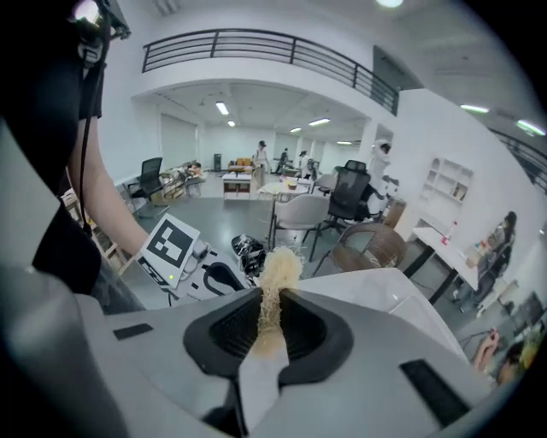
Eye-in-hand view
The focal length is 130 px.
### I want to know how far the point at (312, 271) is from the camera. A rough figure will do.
Approximately 1.2 metres.

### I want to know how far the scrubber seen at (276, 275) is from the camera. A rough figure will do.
Approximately 0.1 metres.

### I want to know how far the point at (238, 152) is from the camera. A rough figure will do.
Approximately 4.4 metres.

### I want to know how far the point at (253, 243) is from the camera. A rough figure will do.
Approximately 1.3 metres.

